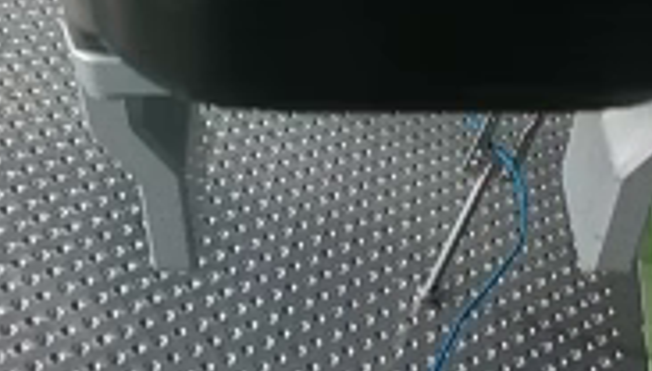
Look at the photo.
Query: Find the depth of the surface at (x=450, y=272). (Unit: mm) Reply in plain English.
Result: In this image, the depth of the surface at (x=450, y=272) is roughly 726 millimeters.
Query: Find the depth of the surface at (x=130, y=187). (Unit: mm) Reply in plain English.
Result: In this image, the depth of the surface at (x=130, y=187) is roughly 701 millimeters.
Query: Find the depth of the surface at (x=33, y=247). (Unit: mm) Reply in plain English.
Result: In this image, the depth of the surface at (x=33, y=247) is roughly 637 millimeters.
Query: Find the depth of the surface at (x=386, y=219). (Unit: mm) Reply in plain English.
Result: In this image, the depth of the surface at (x=386, y=219) is roughly 750 millimeters.
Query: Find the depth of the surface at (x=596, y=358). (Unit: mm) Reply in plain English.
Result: In this image, the depth of the surface at (x=596, y=358) is roughly 704 millimeters.
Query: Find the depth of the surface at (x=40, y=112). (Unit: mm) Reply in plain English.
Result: In this image, the depth of the surface at (x=40, y=112) is roughly 731 millimeters.
